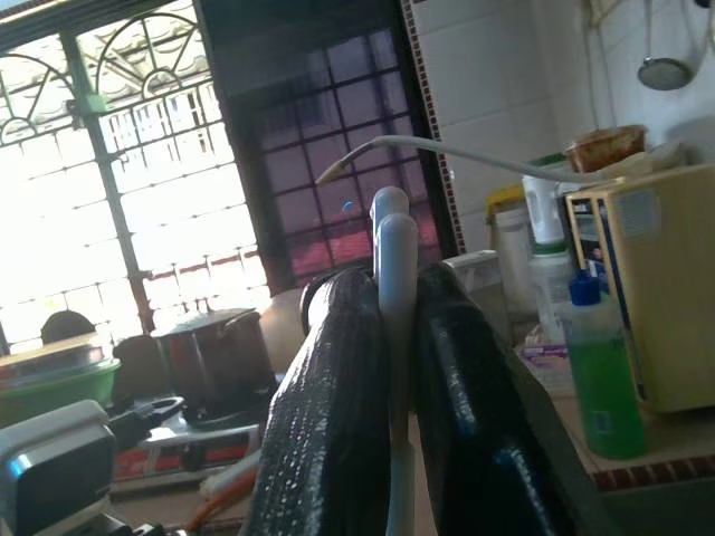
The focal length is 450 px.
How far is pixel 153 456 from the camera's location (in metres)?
0.867

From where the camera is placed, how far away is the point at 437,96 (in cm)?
110.6

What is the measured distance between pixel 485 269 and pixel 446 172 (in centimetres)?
34.2

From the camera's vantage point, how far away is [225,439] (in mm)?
841

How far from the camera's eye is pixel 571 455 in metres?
0.060

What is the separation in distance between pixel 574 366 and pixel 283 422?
0.515m

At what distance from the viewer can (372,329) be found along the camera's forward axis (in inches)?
2.92

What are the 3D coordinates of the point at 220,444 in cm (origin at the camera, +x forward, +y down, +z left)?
(83.9, 33.8, 25.7)

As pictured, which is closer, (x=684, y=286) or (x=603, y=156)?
(x=684, y=286)

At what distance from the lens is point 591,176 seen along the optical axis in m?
0.609

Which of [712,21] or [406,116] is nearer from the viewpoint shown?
[712,21]

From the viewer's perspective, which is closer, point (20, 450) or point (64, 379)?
point (20, 450)

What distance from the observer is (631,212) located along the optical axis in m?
0.499

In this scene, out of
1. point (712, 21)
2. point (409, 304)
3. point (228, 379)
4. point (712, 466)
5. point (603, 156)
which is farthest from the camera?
point (228, 379)

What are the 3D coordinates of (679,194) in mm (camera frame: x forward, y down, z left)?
(492, -77, -356)

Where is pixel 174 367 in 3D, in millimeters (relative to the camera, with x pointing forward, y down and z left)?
(950, 219, 388)

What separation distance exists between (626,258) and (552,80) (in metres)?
0.682

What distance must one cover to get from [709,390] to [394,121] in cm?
98.2

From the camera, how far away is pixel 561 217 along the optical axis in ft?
2.282

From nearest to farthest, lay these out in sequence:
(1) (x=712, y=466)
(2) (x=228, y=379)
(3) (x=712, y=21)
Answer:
(1) (x=712, y=466)
(3) (x=712, y=21)
(2) (x=228, y=379)

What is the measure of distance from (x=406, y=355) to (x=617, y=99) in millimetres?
873

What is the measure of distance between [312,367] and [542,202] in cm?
83.0

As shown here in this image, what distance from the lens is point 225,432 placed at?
85.1 cm
